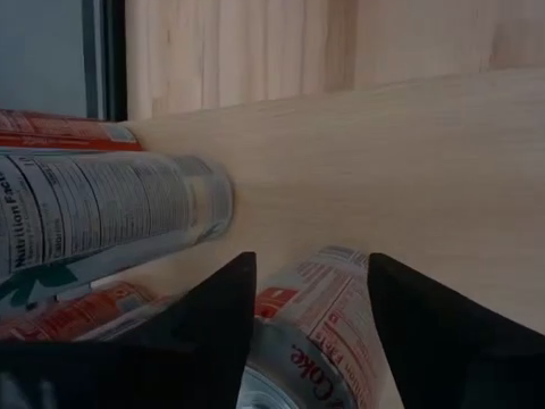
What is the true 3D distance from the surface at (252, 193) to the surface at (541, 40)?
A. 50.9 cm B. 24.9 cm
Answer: B. 24.9 cm
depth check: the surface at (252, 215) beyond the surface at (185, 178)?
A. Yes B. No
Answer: A. Yes
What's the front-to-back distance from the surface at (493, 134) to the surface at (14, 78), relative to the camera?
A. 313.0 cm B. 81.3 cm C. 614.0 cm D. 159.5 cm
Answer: D. 159.5 cm
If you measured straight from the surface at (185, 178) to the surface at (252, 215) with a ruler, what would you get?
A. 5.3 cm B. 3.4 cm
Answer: A. 5.3 cm
